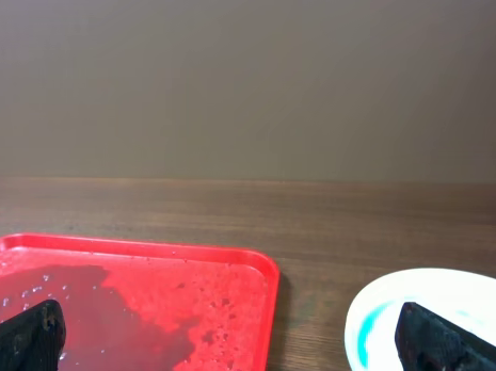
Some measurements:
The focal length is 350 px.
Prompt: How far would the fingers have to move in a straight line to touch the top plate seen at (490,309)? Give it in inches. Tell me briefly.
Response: Approximately 12.7 inches.

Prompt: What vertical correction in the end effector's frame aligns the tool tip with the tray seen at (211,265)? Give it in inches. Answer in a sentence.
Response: The gripper's vertical error to the tray seen at (211,265), expressed in its own frame, is 7.2 inches down.

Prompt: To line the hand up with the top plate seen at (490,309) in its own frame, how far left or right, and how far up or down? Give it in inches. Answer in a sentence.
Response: It's 9.1 inches right and 6.0 inches down in the gripper's frame.

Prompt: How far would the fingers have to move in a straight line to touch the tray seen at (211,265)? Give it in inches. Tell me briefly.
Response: Approximately 12.8 inches.

